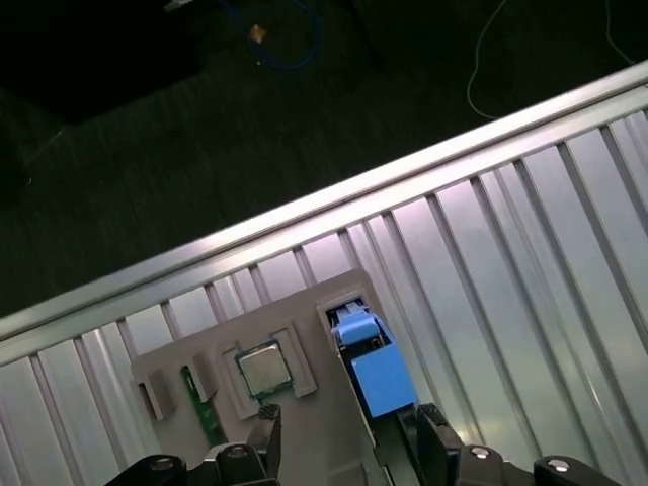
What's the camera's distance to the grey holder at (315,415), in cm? 31.7
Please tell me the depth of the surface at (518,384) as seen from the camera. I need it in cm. 32.4
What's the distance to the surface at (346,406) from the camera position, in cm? 31.8
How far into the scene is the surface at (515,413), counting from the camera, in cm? 32.5
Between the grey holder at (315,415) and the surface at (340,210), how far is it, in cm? 16.7
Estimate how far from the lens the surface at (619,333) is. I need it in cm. 32.5
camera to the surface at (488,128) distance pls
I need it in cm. 33.4
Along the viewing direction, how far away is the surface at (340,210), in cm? 33.4
